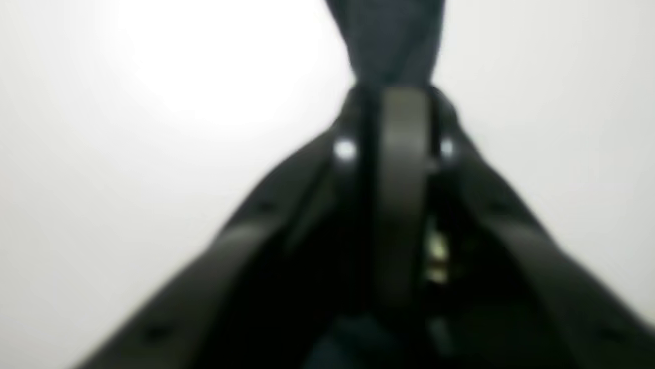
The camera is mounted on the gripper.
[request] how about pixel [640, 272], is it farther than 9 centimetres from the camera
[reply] Yep
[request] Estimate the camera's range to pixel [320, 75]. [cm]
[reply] Roughly 20.4 centimetres
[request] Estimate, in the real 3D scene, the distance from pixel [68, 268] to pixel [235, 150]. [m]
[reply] Roughly 0.067 metres
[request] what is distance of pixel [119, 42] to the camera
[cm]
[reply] Roughly 20.1 centimetres
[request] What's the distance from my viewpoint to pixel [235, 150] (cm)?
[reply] Roughly 20.0 centimetres
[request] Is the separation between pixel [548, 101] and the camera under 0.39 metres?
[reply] Yep
